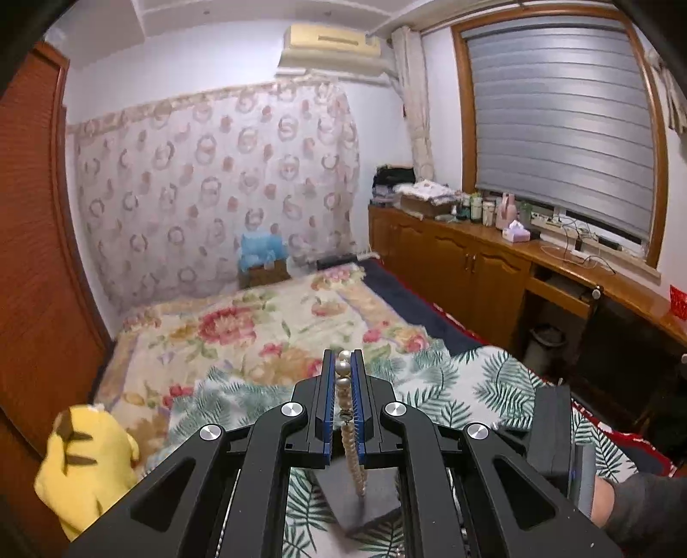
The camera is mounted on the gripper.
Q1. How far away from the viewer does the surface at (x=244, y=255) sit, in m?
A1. 1.92

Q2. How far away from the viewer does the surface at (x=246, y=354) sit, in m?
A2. 0.90

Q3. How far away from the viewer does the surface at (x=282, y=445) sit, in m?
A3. 0.06

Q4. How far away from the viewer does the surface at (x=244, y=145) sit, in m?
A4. 1.62

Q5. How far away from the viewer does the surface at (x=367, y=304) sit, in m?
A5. 1.19

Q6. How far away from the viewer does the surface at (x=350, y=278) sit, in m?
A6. 1.42

